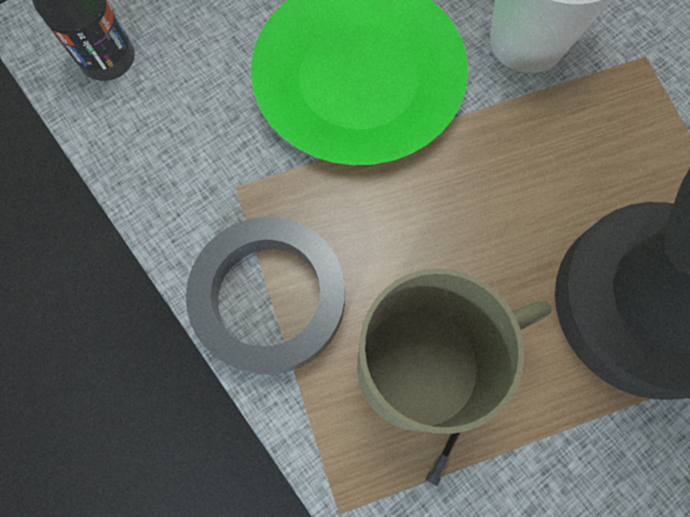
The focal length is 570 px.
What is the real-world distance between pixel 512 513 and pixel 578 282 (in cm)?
16.0

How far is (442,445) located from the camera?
390 mm

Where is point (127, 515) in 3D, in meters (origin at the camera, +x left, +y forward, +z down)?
(0.369, 0.968, 0.436)

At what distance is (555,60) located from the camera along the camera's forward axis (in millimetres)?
460

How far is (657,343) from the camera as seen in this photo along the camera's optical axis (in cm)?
36.5

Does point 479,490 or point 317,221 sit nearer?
point 479,490

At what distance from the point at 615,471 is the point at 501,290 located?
0.142 meters

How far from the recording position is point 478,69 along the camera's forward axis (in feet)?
1.550

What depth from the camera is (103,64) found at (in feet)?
1.487

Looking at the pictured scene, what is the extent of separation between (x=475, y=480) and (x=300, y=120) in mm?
293

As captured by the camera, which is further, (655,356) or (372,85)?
(372,85)

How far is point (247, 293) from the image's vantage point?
1.383ft

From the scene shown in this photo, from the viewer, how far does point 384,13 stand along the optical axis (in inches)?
18.79

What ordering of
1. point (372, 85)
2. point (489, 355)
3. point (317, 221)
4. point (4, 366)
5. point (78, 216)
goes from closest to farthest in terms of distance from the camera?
point (489, 355) → point (317, 221) → point (372, 85) → point (4, 366) → point (78, 216)

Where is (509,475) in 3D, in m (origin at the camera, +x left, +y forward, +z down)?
(-0.111, 0.385, 0.146)

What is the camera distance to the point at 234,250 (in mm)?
405

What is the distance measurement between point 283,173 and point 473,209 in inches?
5.89
